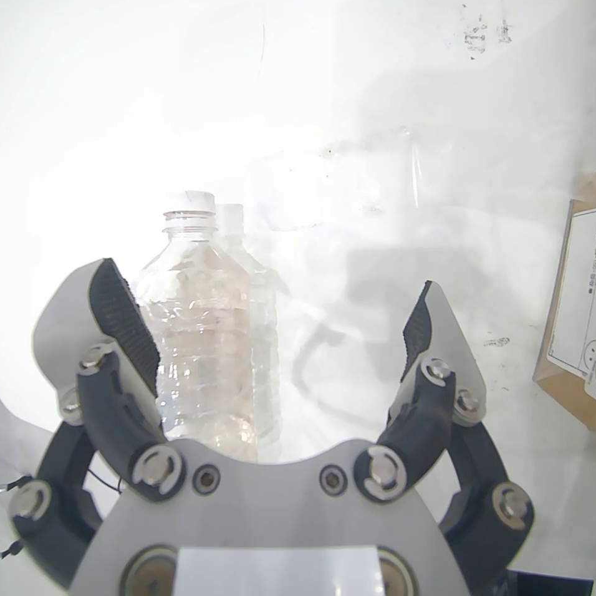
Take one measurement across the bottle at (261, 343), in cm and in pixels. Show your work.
True size ≈ 16.3 cm
Endpoints: (236, 204), (279, 437)
Size in pixels = √((279 − 236)² + (437 − 204)²) = 237 px
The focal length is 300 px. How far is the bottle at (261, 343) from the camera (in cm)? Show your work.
Depth = focal length × true size / size in pixels = 300 × 16.3 / 237 = 20.6 cm
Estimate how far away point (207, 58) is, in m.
0.193
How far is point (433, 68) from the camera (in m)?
0.158
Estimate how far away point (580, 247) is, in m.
0.140
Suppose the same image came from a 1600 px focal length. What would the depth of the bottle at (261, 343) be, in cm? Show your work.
Depth = focal length × true size / size in pixels = 1600 × 16.3 / 237 = 110.0 cm
